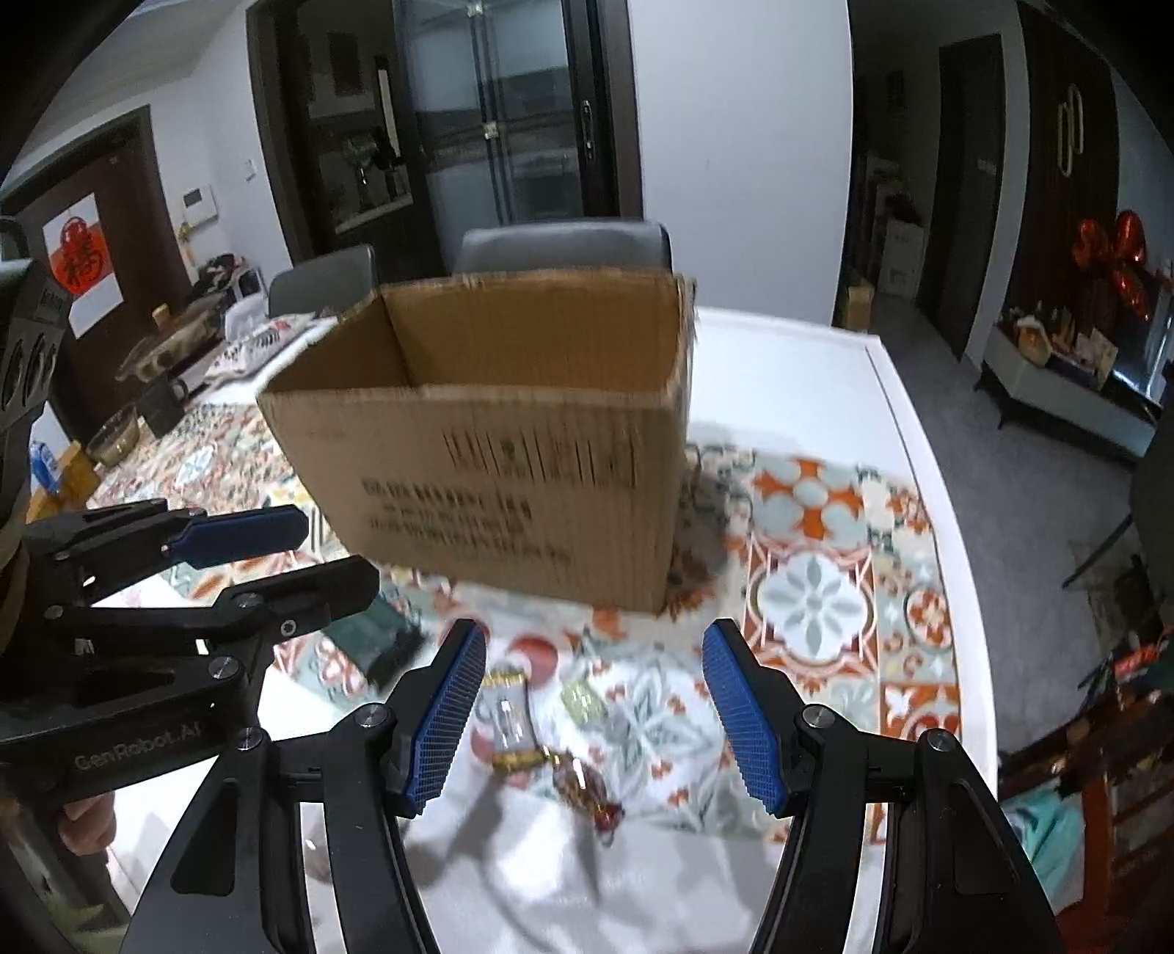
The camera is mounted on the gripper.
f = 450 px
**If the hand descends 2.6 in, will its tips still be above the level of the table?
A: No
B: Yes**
B: Yes

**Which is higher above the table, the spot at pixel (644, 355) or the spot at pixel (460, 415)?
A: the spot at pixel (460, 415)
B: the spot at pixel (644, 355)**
A: the spot at pixel (460, 415)

